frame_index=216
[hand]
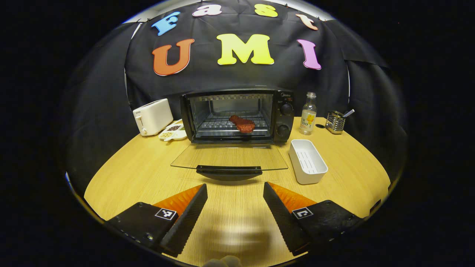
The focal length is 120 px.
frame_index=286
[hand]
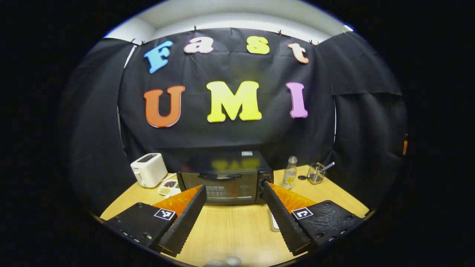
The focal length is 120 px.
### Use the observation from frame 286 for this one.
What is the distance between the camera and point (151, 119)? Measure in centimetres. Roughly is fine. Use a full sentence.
The distance between the camera and point (151, 119) comes out to 61 cm.

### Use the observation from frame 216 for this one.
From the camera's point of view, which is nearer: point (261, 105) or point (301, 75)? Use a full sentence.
For point (261, 105) versus point (301, 75), closer to the camera is point (261, 105).

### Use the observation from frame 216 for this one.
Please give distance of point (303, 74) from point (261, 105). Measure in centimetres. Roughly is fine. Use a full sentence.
The vector from point (303, 74) to point (261, 105) has a length of 44 cm.

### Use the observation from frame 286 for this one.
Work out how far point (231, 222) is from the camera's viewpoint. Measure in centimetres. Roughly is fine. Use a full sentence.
Measured from the camera, point (231, 222) is 30 cm away.

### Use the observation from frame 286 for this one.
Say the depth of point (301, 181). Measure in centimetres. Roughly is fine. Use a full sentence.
The camera is separated from point (301, 181) by 50 cm.

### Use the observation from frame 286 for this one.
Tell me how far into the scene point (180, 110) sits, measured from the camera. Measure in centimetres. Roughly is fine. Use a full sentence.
The scene depth at point (180, 110) is 65 cm.

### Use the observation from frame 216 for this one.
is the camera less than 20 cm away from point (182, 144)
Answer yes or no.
No.

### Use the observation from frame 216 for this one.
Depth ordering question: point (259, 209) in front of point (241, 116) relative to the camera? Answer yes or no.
Yes.

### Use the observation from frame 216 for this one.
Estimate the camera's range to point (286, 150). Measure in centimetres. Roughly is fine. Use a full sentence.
The scene depth at point (286, 150) is 33 cm.

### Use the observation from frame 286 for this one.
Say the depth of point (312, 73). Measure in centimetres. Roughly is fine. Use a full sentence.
Point (312, 73) has a depth from the camera of 68 cm.

